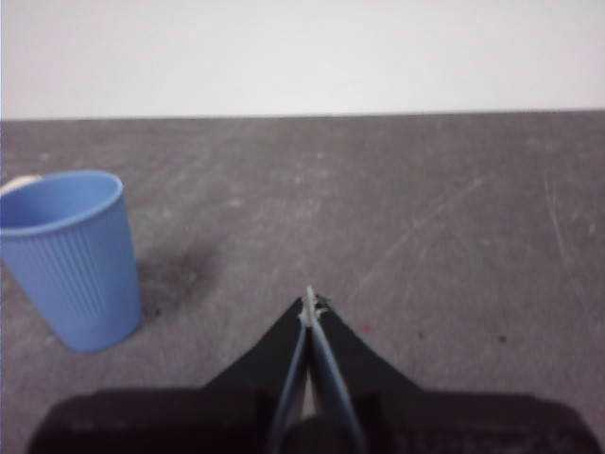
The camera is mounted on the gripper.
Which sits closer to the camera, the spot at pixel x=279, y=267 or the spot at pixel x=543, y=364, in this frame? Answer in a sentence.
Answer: The spot at pixel x=543, y=364 is nearer the lens.
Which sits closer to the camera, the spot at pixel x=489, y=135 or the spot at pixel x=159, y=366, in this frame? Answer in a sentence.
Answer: The spot at pixel x=159, y=366 is nearer the lens.
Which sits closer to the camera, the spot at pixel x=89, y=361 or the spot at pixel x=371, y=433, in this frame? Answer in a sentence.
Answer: The spot at pixel x=371, y=433 is nearer the lens.
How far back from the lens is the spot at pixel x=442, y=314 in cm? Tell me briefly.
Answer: Somewhere near 30.6 cm.
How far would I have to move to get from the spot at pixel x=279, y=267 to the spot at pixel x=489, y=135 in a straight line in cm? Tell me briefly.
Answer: approx 40.0 cm
